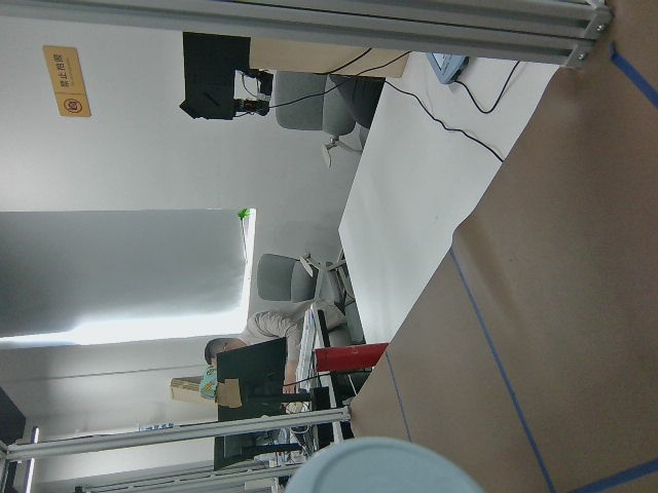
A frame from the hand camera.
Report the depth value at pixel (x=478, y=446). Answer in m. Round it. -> Approx. 0.76 metres.
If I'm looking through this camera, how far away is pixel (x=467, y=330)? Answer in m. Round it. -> Approx. 0.78 metres.
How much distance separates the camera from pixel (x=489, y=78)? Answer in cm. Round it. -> Approx. 86 centimetres.
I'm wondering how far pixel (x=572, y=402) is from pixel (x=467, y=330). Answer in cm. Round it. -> Approx. 23 centimetres.
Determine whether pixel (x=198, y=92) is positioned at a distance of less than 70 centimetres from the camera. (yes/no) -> No.
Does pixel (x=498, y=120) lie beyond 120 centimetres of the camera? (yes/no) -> No.
